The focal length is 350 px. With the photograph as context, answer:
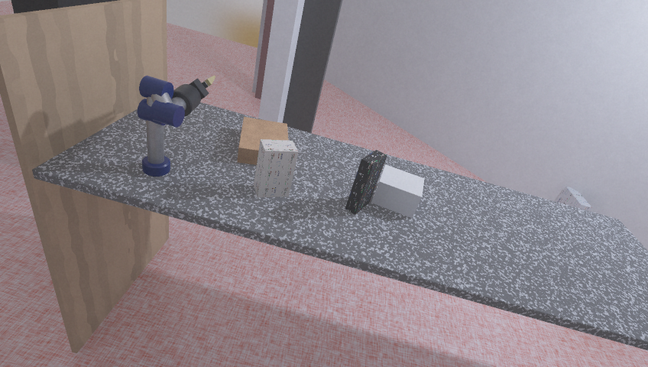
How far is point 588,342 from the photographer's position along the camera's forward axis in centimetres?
201.0

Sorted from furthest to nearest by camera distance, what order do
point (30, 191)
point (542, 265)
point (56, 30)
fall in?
point (542, 265) → point (30, 191) → point (56, 30)

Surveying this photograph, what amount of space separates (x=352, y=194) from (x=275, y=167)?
24.2cm

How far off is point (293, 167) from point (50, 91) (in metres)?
0.65

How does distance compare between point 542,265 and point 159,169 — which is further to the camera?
point 542,265

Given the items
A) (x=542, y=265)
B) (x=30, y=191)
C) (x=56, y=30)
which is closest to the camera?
(x=56, y=30)

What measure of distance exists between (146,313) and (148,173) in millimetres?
864

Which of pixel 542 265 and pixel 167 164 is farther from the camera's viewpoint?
pixel 542 265

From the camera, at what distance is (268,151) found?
95.2 cm

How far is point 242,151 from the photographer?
1.14 m

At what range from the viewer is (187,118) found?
4.369 ft

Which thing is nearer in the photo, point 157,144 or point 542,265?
point 157,144

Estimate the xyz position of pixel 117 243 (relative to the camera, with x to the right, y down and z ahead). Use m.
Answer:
(-0.830, 0.241, 1.421)

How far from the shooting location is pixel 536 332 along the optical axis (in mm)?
1980

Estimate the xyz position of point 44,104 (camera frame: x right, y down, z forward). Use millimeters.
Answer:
(-707, -200, 896)

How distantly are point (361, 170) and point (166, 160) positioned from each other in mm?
560

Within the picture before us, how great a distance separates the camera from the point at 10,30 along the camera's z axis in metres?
0.76

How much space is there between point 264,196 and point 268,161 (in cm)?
12.2

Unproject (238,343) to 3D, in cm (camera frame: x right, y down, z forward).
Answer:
(-36.9, 69.3, 153.2)

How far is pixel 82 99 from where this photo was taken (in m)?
1.02

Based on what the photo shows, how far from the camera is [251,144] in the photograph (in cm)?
116.3

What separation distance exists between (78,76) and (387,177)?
3.080 ft

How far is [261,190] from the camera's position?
102.2 cm
